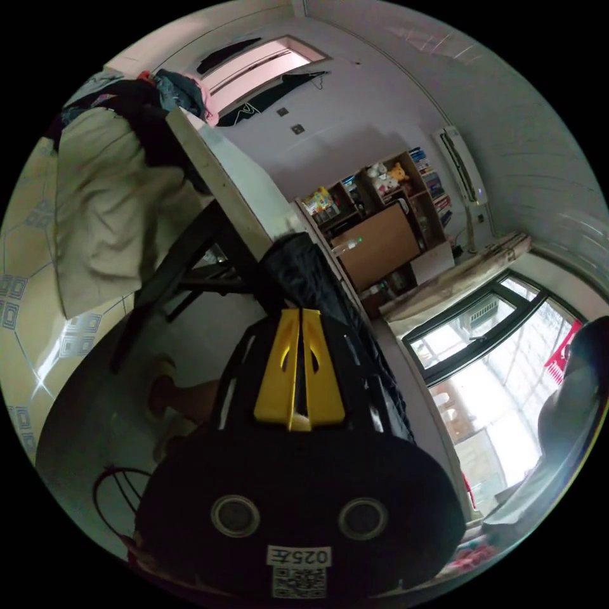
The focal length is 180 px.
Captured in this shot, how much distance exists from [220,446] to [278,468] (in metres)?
0.020

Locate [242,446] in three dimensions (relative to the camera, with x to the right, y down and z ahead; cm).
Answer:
(-2.1, 4.3, 4.4)

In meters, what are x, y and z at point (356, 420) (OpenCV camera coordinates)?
(0.018, 0.042, 0.058)

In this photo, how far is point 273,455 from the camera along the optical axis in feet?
0.141

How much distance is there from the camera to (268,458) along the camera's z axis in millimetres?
42

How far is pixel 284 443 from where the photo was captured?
4.6 centimetres

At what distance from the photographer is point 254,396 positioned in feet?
0.218

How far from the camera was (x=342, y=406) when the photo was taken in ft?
0.210

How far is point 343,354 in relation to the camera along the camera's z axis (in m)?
0.086

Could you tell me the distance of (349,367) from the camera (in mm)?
80

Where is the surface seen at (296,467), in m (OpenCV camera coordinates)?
(-0.003, 0.046, 0.040)

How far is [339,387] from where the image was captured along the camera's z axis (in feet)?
0.235

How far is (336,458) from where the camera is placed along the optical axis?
0.042m
